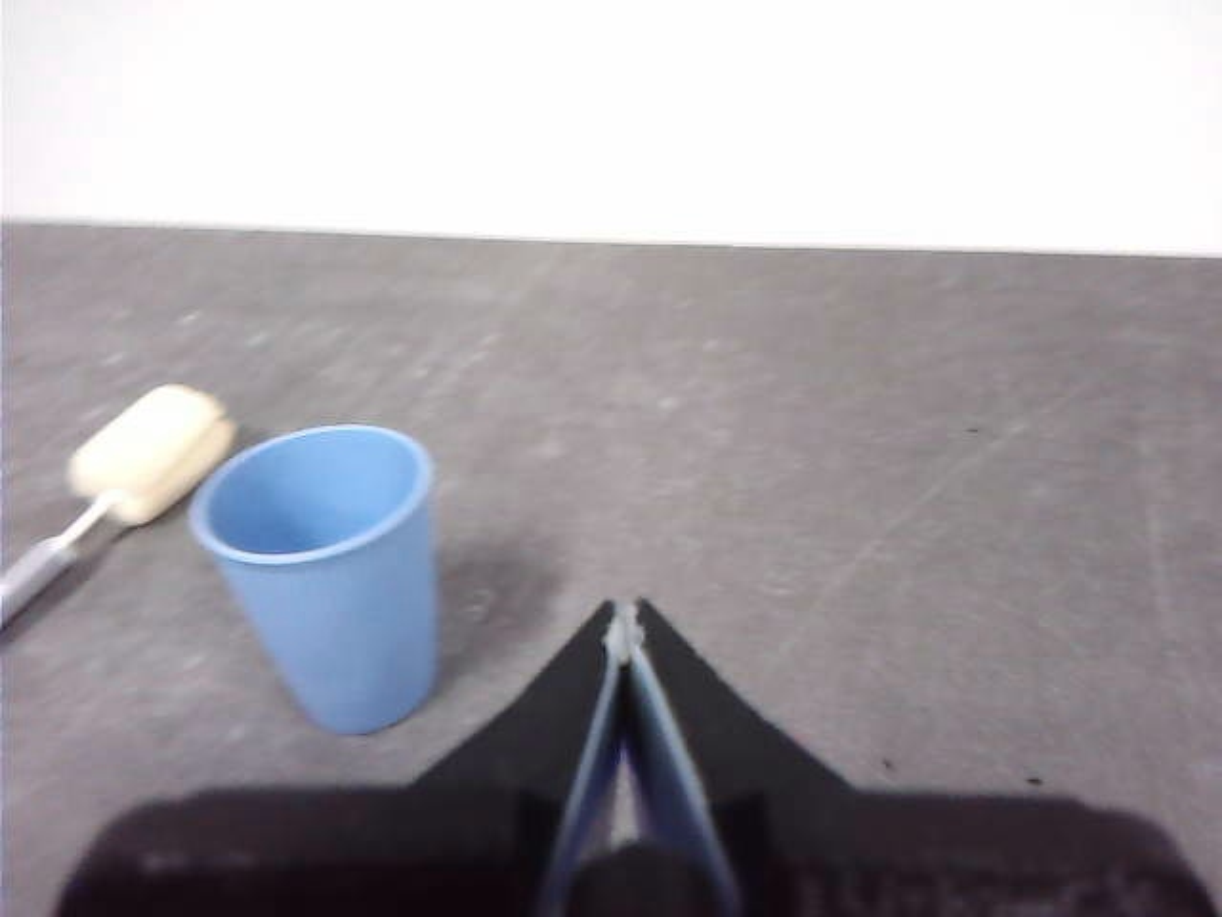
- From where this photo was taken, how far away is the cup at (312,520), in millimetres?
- approximately 345 mm
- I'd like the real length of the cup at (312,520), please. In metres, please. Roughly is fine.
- approximately 0.12 m
